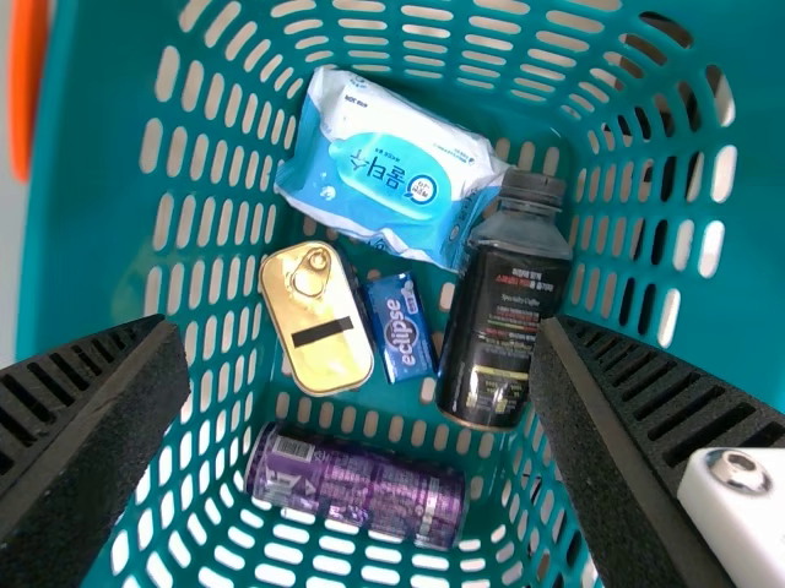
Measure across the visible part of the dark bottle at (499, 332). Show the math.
Real size ≈ 16.3 cm
Edges: (474, 429), (540, 175)
Size in the image = sqrt((540 - 474)^2 + (429 - 175)^2) = 262 px
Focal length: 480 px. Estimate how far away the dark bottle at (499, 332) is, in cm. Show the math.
Depth = focal length * real size / size in the image = 480 * 16.3 / 262 = 29.9 cm
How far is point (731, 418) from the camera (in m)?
0.08
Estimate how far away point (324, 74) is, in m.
0.30
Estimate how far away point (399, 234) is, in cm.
31.6
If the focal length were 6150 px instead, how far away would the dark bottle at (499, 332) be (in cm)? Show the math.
Depth = focal length * real size / size in the image = 6150 * 16.3 / 262 = 382.6 cm
